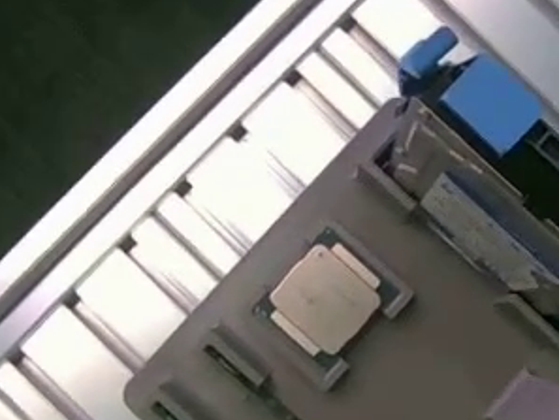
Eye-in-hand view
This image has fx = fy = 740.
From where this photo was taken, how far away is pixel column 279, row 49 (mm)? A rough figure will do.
396 mm from the camera.

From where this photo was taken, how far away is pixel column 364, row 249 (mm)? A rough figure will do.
358 mm from the camera.

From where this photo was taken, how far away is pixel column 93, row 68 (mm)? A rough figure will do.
1306 mm from the camera.

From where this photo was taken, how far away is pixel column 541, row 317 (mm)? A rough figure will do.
320 mm from the camera.

